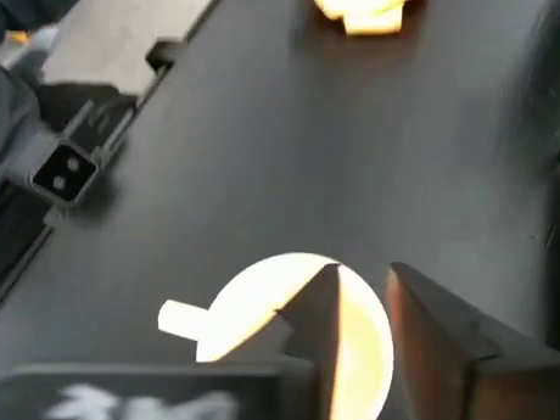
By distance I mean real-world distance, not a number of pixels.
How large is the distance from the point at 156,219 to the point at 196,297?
0.077 meters

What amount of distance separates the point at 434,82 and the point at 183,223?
0.777 ft

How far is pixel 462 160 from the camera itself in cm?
28.5

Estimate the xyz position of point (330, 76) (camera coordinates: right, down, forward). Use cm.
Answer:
(4.6, -11.9, 34.9)

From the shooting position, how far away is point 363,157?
306 mm

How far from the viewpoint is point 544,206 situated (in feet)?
0.836

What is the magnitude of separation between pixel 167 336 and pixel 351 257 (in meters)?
0.139

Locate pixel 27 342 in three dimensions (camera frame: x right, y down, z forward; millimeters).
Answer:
(-182, 97, 307)

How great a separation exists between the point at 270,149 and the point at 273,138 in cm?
1.1

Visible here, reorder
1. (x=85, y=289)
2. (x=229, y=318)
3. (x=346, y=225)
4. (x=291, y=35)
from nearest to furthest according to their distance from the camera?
(x=229, y=318) → (x=346, y=225) → (x=85, y=289) → (x=291, y=35)

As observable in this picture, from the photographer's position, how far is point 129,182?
1.152ft

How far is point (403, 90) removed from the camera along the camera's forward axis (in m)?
0.324

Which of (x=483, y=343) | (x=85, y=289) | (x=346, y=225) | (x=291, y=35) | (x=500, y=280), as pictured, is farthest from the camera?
(x=291, y=35)

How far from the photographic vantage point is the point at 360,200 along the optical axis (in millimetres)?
291

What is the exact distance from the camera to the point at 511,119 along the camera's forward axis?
0.289 metres

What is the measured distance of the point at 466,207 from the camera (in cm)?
26.8

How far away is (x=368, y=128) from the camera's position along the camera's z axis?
317 millimetres

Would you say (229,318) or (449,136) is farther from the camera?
(449,136)

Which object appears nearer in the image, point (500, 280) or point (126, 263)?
point (500, 280)

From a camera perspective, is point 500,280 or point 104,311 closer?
point 500,280

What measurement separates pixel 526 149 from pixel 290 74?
8.23 inches

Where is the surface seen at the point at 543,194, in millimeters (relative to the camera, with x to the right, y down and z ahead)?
(186, -11, 259)

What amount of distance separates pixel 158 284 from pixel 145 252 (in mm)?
30
